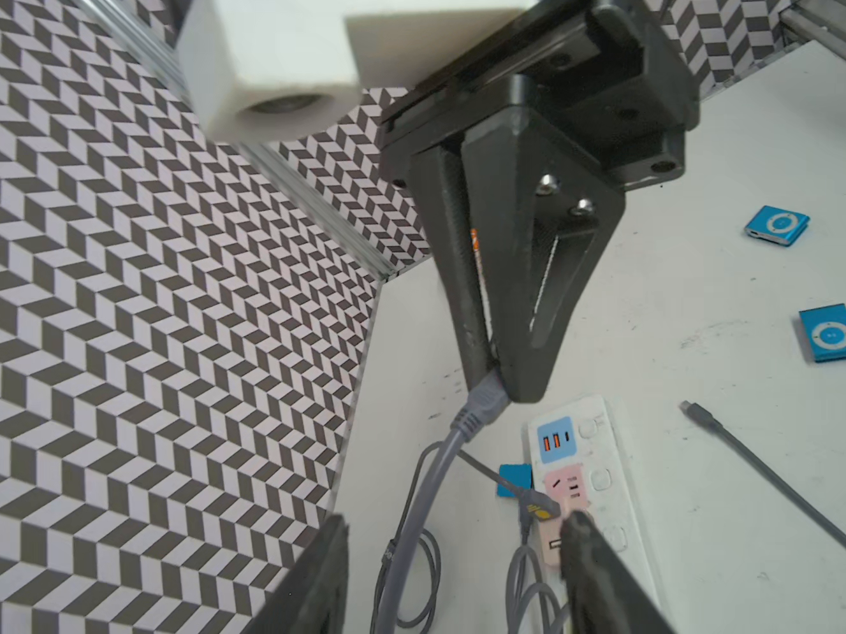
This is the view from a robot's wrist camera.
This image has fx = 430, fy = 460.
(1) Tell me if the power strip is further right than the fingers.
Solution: yep
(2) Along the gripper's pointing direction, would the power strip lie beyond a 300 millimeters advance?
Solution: nope
